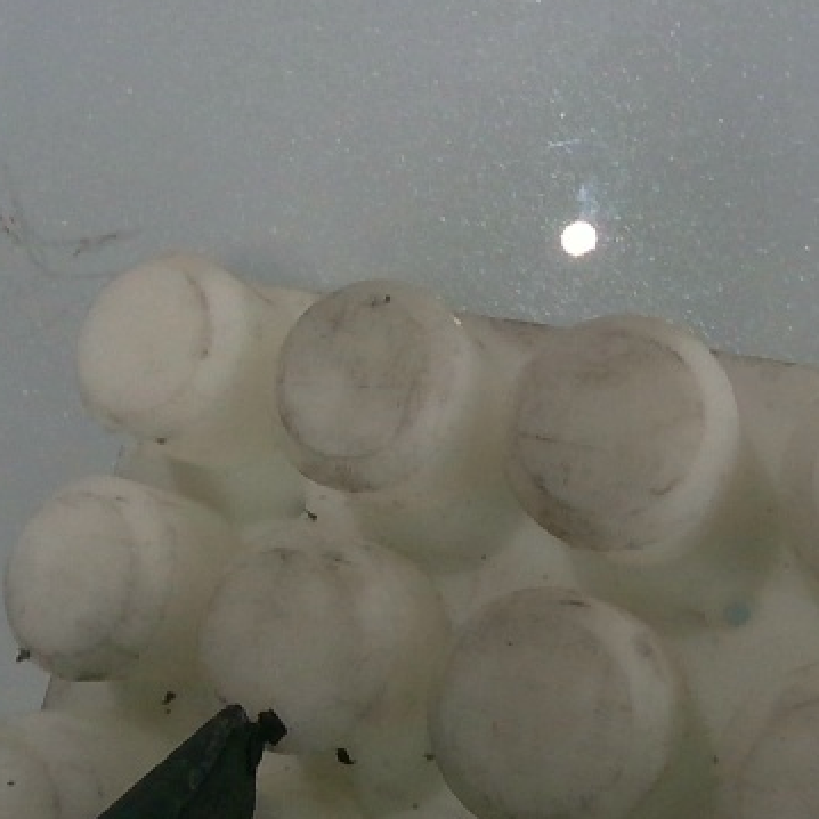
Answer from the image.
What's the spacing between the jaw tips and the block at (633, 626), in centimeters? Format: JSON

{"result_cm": 1.3}

